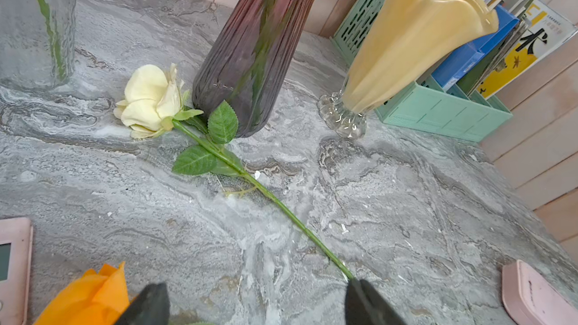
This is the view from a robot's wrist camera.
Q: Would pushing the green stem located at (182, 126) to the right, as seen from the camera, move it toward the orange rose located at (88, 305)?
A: no
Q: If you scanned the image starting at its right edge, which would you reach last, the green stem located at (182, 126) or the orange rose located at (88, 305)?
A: the orange rose
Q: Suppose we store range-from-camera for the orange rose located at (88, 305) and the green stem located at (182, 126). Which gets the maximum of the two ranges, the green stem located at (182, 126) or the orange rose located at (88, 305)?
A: the green stem
